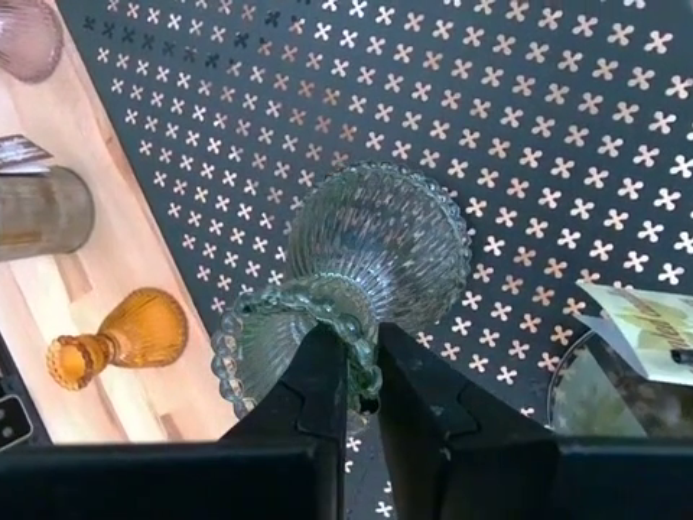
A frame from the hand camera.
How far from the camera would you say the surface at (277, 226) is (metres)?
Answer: 0.202
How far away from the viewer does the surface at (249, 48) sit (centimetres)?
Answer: 19.4
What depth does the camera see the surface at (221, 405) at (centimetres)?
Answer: 38.9
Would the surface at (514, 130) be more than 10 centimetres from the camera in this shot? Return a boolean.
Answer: true
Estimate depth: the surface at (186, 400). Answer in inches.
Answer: 15.7
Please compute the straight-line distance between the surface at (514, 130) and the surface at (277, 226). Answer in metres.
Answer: 0.100
